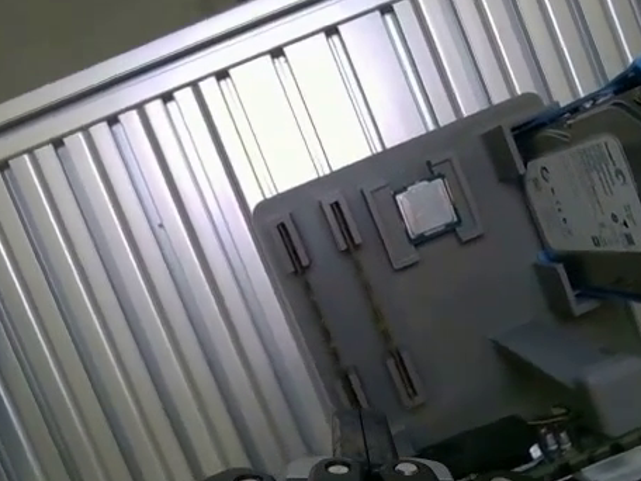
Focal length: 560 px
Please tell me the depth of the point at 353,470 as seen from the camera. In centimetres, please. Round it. The point at 353,470 sits about 11cm away.
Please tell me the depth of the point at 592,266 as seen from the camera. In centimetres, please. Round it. The point at 592,266 sits about 32cm away.
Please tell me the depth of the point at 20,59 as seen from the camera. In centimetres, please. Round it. The point at 20,59 sits about 114cm away.
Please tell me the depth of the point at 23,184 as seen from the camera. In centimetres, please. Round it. The point at 23,184 sits about 37cm away.
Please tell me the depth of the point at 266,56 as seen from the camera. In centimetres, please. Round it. The point at 266,56 sits about 37cm away.
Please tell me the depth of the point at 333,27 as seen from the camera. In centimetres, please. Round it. The point at 333,27 sits about 37cm away.
